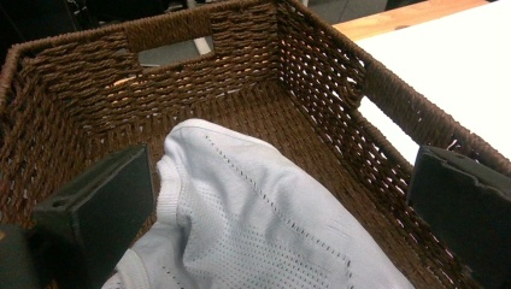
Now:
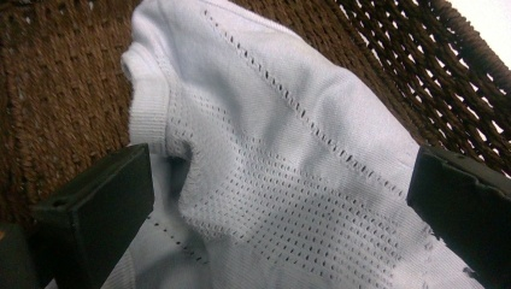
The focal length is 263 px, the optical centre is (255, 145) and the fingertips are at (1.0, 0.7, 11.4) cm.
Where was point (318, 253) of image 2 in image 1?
out of view
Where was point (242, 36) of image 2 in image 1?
[227, 150]
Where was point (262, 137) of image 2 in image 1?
[240, 213]
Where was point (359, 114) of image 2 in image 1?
[301, 195]
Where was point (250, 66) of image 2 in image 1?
[231, 168]
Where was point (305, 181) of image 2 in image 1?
[268, 242]
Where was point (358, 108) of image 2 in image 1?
[300, 191]
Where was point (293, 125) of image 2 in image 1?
[258, 204]
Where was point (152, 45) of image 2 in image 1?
[175, 157]
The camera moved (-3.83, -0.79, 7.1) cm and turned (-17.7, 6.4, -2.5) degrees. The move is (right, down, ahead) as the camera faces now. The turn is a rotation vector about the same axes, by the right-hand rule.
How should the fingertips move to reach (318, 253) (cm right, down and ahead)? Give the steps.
Same point in image 1: out of view, so can't triangulate
Depth by eye ≈ 11.1 cm
Right of the camera = (x - centre x) * depth / focal length = (318 - 255) * 11.1 / 263 = 2.7 cm
Down from the camera = (y - centre y) * depth / focal length = (253 - 145) * 11.1 / 263 = 4.6 cm
From the fingertips = (right, down, depth) - fingertips = (2.7, 4.6, 11.1) - (1.0, 0.7, 11.4) = (1.7, 3.9, -0.3) cm
Would closing now pinch that exact spot? no
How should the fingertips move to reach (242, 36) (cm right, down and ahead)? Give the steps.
Same point in image 1: (227, 150)
Lens distortion: small
Without the rotation = (227, 150) rotated by (17.7, -6.4, 2.5) degrees = (196, 64)
Disparity in x = 196 - 242 = -46 px
Pixels from centre = 196 - 255 = -59 px
Depth = (focal length * move right - pixels from centre * move ahead) / disparity = (263 * (-3.83) - (-59) * 7.1) / (-46) = (-1007.29 - (-418.9)) / (-46) = -588.39 / (-46) = 12.8 cm
Right of the camera = (x - centre x) * depth / focal length = (242 - 255) * 12.8 / 263 = -0.6 cm
Down from the camera = (y - centre y) * depth / focal length = (36 - 145) * 12.8 / 263 = -5.3 cm
From the fingertips = (right, down, depth) - fingertips = (-0.6, -5.3, 12.8) - (1.0, 0.7, 11.4) = (-1.6, -6.0, 1.4) cm
Would closing now pinch that exact spot? no
